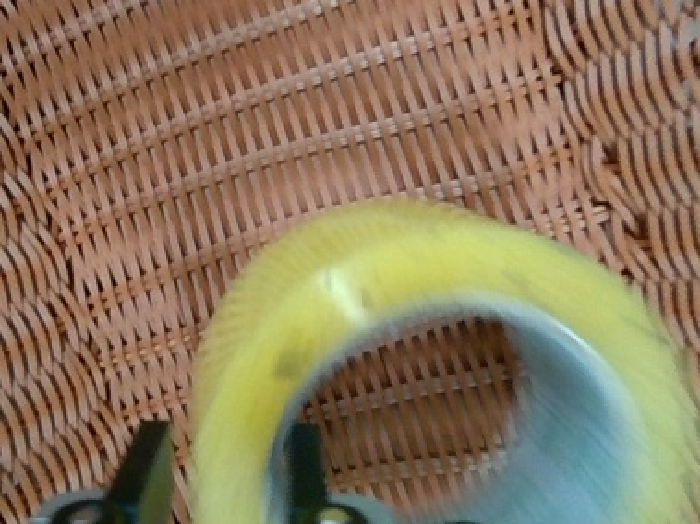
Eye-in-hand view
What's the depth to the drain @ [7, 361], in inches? No drain visible.
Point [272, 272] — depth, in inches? 6.5 inches.
